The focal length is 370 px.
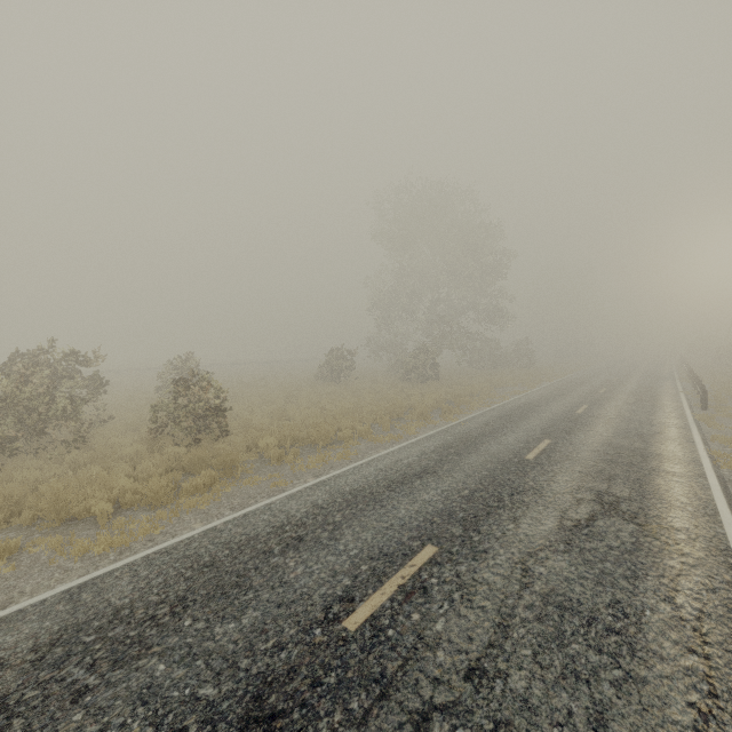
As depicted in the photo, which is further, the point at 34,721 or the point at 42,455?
the point at 42,455

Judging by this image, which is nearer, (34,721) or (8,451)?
(34,721)

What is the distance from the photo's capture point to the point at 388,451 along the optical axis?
1085 centimetres

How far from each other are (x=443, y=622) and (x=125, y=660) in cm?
330

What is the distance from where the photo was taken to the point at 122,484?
8055 mm

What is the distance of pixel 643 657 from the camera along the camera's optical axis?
367cm

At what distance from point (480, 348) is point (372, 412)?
23.5 meters

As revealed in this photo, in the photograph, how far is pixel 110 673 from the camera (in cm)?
352

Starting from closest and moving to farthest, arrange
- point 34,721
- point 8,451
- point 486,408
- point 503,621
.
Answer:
point 34,721 → point 503,621 → point 8,451 → point 486,408

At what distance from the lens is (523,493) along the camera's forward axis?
7.45 metres

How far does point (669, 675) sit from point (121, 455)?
501 inches

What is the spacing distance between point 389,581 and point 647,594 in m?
3.22

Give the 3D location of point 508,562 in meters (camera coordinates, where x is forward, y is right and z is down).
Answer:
(5.17, 2.01, 2.77)

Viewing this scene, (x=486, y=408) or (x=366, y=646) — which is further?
(x=486, y=408)

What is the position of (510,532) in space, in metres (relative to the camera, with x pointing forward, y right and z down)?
(5.96, 2.36, 2.71)

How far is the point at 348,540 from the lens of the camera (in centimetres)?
580

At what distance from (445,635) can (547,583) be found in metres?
1.70

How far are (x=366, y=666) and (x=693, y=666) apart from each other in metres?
3.20

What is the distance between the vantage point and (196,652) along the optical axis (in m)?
3.73

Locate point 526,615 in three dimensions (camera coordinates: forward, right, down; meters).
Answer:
(4.18, 1.83, 2.85)

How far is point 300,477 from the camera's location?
30.5 feet

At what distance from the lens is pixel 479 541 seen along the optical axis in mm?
5695

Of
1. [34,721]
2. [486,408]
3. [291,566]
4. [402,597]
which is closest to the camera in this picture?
[34,721]
